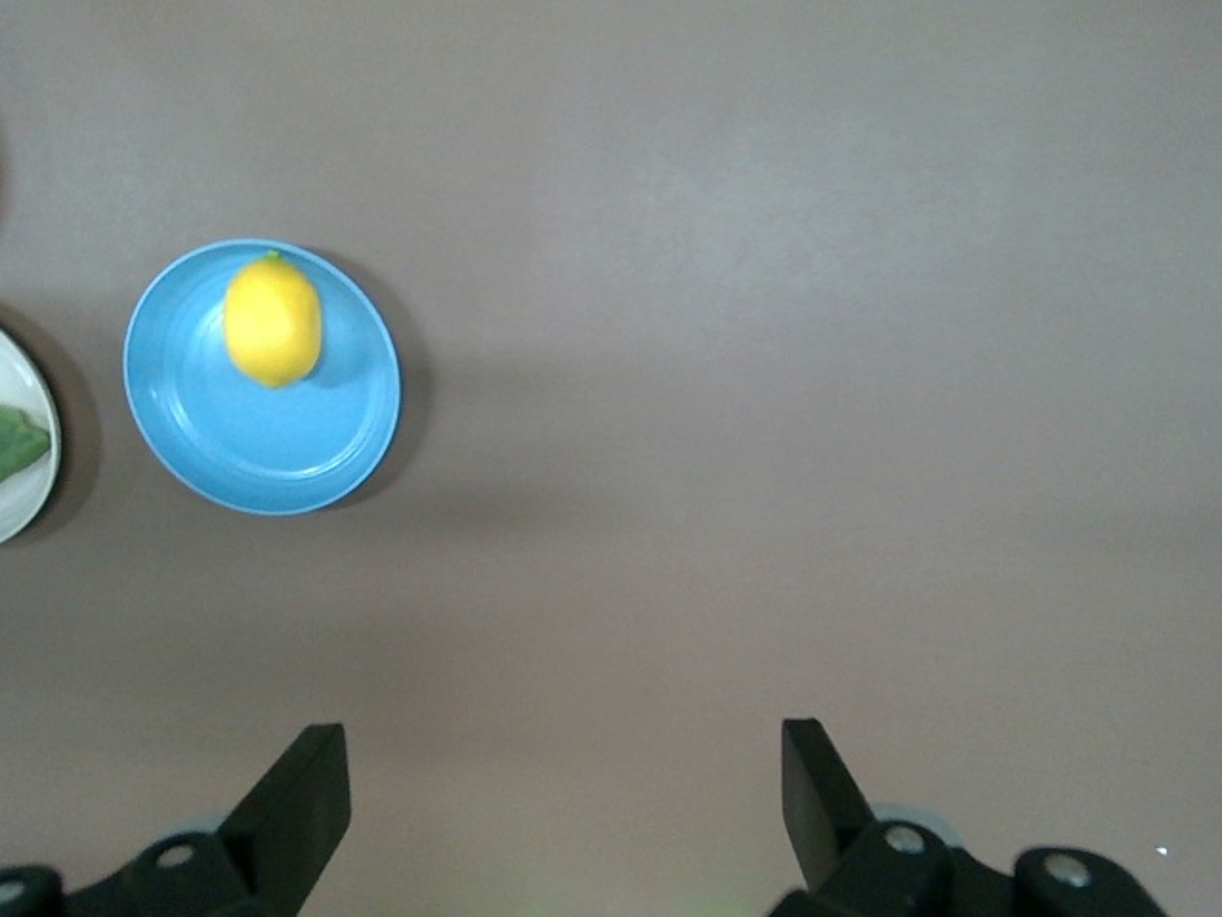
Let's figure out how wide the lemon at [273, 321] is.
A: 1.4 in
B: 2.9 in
B: 2.9 in
